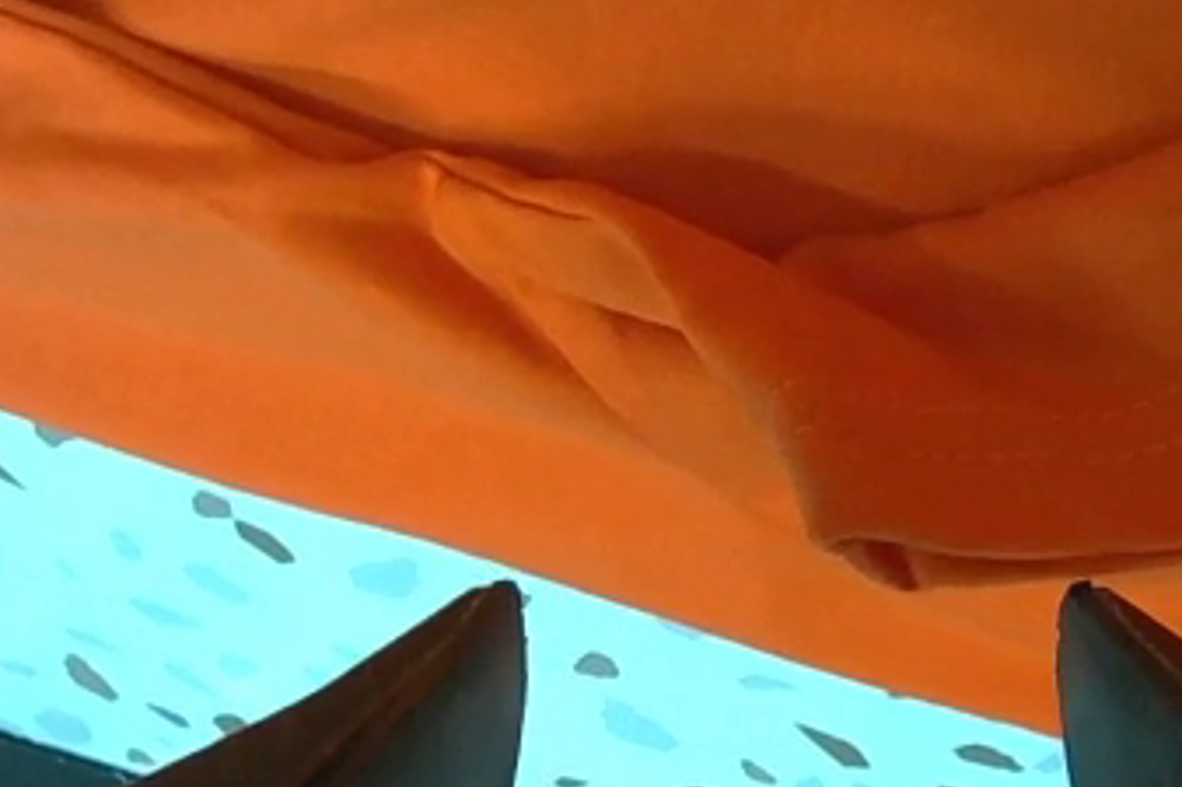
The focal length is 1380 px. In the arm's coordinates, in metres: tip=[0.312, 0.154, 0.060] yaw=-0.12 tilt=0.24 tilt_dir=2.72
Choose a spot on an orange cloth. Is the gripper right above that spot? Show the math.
Orange cloth: pixel (746, 110)
Spot straight below the gripper: (875, 323)
Error right in the image ≈ -0.016 m
Error up in the image ≈ 0.032 m
Image right, in the arm's axes = (cos(yaw), sin(yaw)) = (cos(-0.12), sin(-0.12)) = (0.993, -0.120)
Image up, in the arm's axes = (-sin(yaw), cos(yaw)) = (0.120, 0.993)
Move = error right × image right + error up × image up = -0.016 × (0.993, -0.120) + 0.032 × (0.120, 0.993) = (-0.012, 0.034) m
New position = tip + move = (0.312, 0.154) + (-0.012, 0.034) = (0.300, 0.188) m
Length of the move = √((-0.012)² + 0.034²) = 0.036 m
Lined up (within 0.02 m)? 0.036 ≥ 0.02, so no
